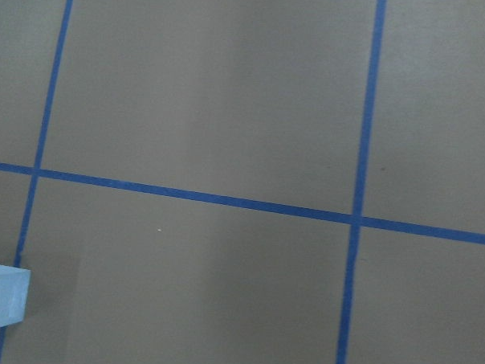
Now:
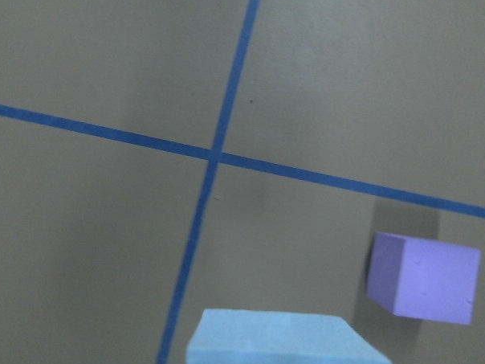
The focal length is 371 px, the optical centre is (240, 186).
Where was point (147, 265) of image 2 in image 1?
[307, 323]
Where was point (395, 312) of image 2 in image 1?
out of view
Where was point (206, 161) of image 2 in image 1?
[349, 225]
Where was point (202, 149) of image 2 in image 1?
[343, 215]
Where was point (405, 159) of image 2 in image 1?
out of view
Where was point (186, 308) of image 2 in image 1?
[348, 362]
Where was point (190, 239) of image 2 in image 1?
[344, 298]
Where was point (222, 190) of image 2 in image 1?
[367, 251]
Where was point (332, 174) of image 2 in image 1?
[474, 227]
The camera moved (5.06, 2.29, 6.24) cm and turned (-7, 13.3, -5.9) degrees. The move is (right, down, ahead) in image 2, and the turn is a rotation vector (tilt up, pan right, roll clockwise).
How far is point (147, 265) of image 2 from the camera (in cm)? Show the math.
Same point in image 1: (307, 323)
Lens distortion: small
With the camera's turn undone = (307, 323) rotated by (7, -13.3, 5.9) degrees = (208, 274)
Disparity in x = 208 - 147 = 61 px
Pixels from centre = 208 - 240 = -32 px
Depth = (focal length * move right - pixels from centre * move ahead) / disparity = (371 * 5.06 - (-32) * 6.24) / 61 = (1877.26 - (-199.68)) / 61 = 2076.94 / 61 = 34.0 cm
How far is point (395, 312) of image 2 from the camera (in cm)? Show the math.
Same point in image 1: out of view, so can't triangulate
Depth by eye ~ 28.2 cm
